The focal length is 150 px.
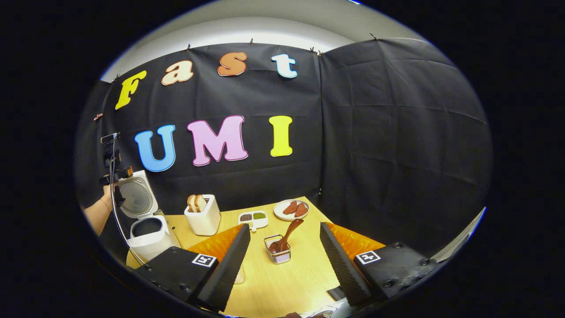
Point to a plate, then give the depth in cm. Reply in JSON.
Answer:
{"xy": [291, 208], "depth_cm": 74.5}

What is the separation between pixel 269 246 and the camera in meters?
0.416

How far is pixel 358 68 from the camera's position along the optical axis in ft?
2.234

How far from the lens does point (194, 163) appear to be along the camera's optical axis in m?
0.759

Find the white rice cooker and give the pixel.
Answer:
[148, 240]

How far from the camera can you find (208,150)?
2.561 feet

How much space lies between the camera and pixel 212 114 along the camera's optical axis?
74.9 centimetres

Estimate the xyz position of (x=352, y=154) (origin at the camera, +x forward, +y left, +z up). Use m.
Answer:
(0.863, -0.460, 0.058)

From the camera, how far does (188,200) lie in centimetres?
53.3

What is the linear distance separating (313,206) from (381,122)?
2.287ft

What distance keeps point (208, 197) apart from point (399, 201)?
1.073 meters

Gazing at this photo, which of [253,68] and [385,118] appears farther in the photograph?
[253,68]

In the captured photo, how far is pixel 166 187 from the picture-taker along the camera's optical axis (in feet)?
2.285

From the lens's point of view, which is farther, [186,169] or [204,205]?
[186,169]

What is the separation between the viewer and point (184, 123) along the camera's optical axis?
69.1 cm

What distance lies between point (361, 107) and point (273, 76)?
65.1 centimetres

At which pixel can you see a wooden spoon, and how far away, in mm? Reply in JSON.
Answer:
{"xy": [288, 235], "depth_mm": 409}

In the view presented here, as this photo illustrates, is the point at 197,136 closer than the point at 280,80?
Yes

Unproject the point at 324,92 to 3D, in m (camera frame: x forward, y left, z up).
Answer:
(0.978, -0.333, 0.639)

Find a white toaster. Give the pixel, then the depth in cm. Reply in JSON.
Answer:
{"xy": [204, 219], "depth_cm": 50.9}

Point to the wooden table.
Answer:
[282, 282]

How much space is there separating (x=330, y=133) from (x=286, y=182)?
0.524 meters

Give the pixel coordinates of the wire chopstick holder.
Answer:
(279,254)
